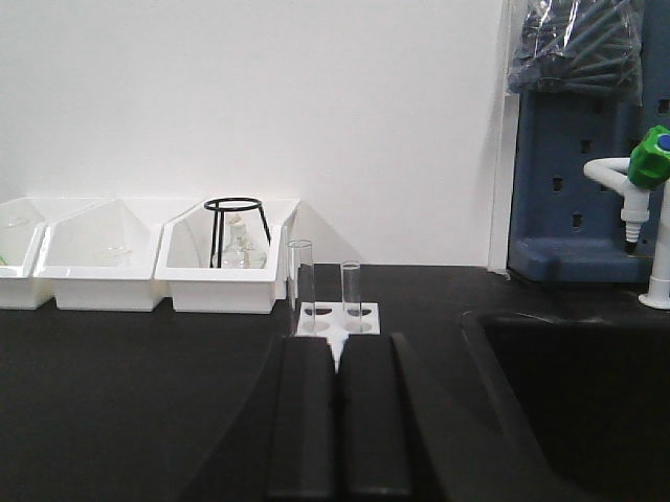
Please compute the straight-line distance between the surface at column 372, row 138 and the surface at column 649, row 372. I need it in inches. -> The distance is about 19.1in.
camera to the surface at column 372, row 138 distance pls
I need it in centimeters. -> The depth is 81.1cm.
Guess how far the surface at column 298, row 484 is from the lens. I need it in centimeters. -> Depth: 7.0cm.
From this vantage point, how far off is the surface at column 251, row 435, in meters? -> 0.081m or so.
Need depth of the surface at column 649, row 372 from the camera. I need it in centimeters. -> Approximately 63.0cm.
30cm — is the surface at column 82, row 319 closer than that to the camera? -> No
